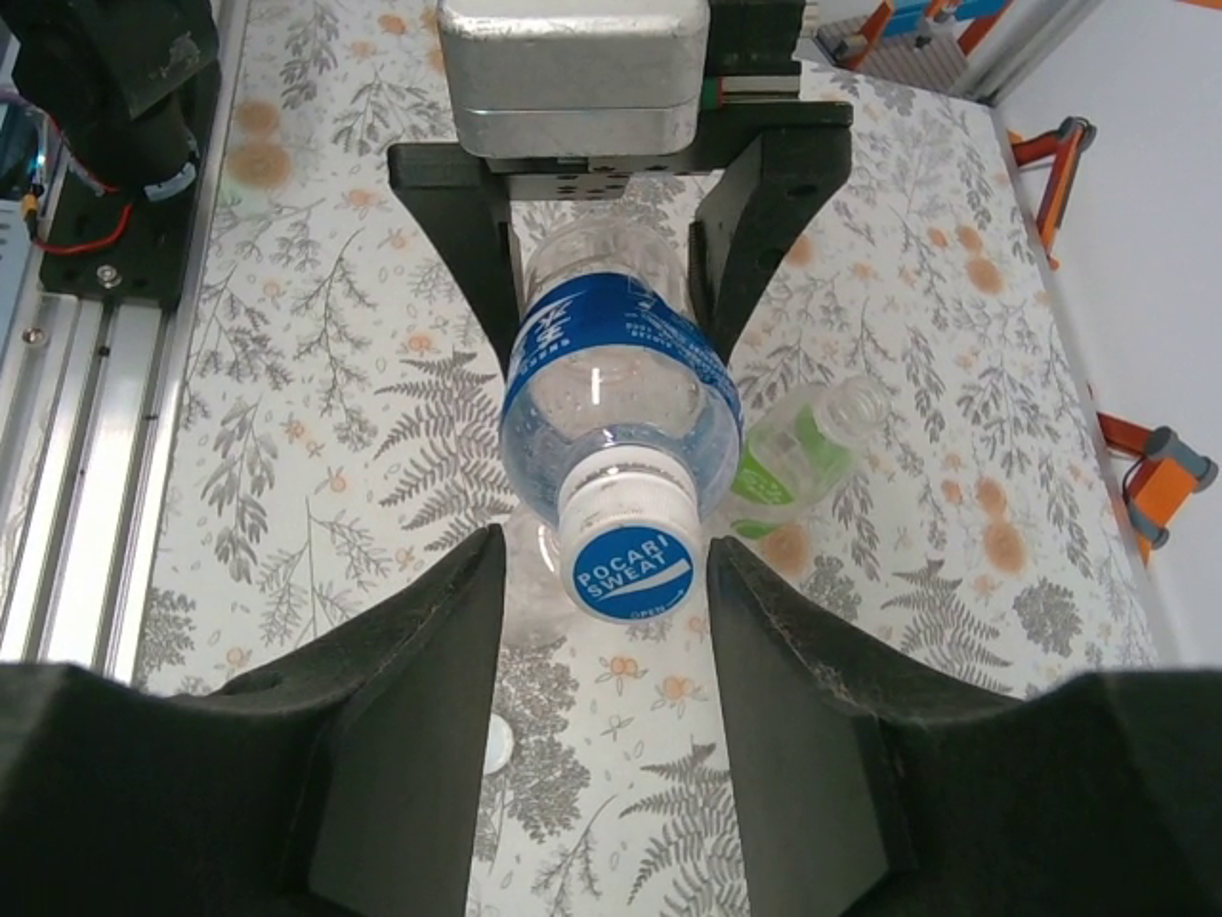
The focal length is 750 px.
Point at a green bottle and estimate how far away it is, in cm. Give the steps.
Pixel: (802, 455)
Endpoints: (761, 415), (834, 488)
Apparent size = sqrt((834 - 761)**2 + (488 - 415)**2) = 103 px
Real size ~ 5.7 cm
Distance = focal length * real size / apparent size = 750 * 5.7 / 103 = 41.5 cm
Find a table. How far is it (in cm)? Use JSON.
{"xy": [955, 574], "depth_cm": 55.3}
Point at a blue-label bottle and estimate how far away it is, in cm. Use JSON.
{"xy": [613, 383], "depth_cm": 17.5}
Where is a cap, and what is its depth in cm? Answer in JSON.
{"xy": [625, 564], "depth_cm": 15.2}
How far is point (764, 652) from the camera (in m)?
0.096
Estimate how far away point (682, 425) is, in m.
0.178
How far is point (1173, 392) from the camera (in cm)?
63.5
